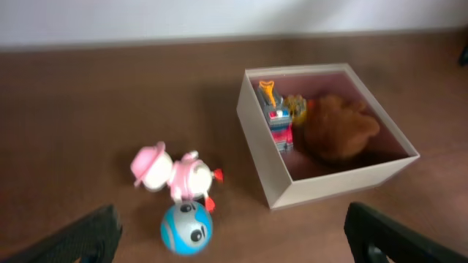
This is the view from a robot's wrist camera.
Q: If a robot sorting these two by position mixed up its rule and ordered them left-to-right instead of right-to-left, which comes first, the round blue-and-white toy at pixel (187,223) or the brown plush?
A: The round blue-and-white toy
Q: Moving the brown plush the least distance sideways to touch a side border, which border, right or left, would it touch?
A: Right
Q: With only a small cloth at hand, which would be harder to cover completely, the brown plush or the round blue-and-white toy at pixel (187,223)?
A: The brown plush
